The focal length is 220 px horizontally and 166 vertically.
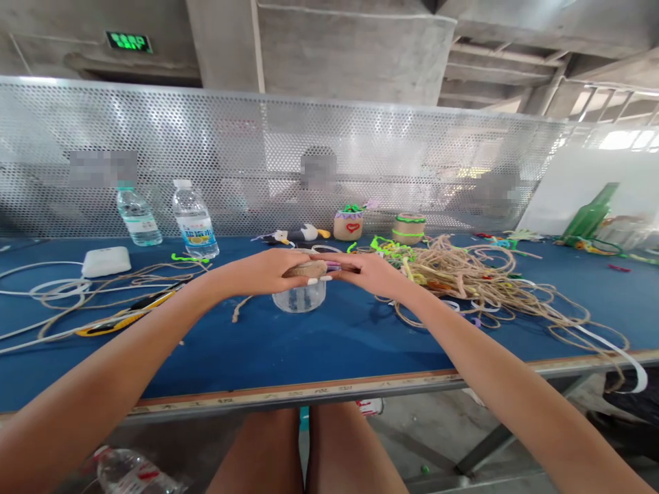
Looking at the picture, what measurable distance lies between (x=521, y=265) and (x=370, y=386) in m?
0.69

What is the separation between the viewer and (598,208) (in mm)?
690

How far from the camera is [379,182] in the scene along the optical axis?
1093 millimetres

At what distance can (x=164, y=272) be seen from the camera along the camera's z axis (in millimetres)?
476

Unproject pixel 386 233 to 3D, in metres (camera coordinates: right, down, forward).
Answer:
(0.229, -0.069, 0.863)

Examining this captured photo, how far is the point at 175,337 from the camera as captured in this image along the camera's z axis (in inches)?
8.18

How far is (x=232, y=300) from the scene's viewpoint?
0.38 meters

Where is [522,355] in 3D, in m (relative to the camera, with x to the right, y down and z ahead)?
(0.248, 0.184, 0.270)

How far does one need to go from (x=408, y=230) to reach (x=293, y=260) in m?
0.52

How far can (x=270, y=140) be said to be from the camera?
38.41 inches

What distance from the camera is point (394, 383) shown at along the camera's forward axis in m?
0.24

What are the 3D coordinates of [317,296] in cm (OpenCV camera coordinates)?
(-1.8, 9.9, 32.7)

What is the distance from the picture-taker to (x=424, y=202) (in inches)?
43.89

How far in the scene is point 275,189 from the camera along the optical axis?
1017 mm
